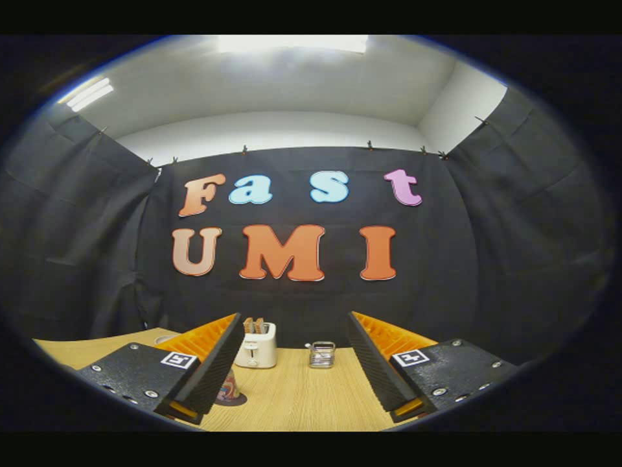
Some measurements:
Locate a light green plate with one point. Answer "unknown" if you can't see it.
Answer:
unknown
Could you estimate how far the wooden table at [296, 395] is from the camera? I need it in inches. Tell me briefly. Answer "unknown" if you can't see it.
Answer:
It's roughly 16.0 inches from the lens.
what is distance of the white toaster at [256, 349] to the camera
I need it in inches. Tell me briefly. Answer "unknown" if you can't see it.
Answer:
Close to 22.2 inches.
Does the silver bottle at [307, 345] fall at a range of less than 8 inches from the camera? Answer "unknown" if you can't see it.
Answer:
unknown
